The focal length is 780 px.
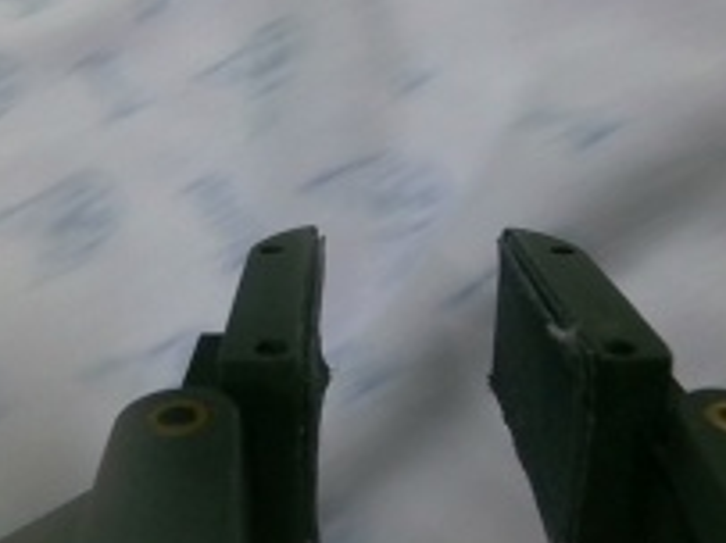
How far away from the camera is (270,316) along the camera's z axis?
0.276ft

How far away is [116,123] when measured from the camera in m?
0.184

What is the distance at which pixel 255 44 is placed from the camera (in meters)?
0.189

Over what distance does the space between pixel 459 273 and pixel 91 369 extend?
0.076m

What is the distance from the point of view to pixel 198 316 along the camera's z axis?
0.515ft

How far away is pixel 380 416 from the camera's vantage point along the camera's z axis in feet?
0.468

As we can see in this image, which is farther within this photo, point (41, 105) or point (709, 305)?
point (41, 105)

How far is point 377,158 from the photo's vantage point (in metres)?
0.169

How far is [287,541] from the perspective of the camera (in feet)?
0.255

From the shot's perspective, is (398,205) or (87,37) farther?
(87,37)

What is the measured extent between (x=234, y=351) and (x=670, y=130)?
121 mm

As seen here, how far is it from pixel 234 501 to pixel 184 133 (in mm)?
134

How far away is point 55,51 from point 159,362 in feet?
0.318

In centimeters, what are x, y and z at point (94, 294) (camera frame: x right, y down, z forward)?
(-5.7, 0.5, 16.3)

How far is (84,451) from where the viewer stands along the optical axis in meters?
0.143

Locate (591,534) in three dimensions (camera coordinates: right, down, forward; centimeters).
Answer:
(2.3, 2.6, 7.9)

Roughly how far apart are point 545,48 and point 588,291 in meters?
0.106

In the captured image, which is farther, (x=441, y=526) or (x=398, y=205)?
(x=398, y=205)

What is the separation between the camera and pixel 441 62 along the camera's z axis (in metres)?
0.179

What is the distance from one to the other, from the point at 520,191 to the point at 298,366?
9.5 centimetres

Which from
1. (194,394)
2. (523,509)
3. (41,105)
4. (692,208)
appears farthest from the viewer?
(41,105)

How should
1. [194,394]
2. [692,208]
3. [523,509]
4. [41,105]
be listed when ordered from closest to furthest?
[194,394]
[523,509]
[692,208]
[41,105]

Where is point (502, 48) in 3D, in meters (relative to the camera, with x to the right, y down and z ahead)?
(0.032, -0.052, 0.179)
